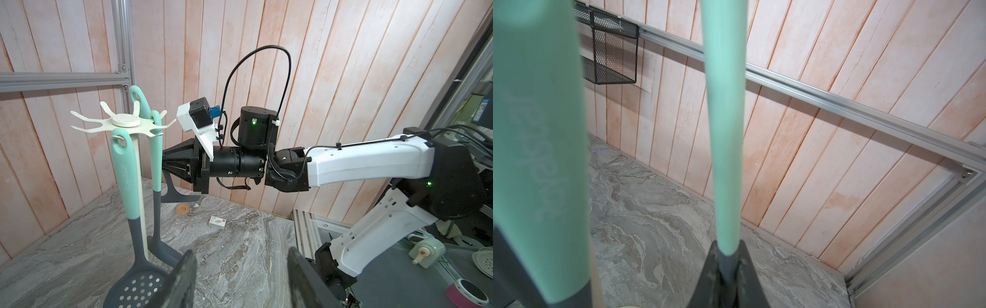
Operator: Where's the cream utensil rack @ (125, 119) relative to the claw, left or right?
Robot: left
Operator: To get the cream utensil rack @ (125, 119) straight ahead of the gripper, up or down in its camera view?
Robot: up
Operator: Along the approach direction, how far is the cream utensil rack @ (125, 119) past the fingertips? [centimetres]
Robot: 12.4
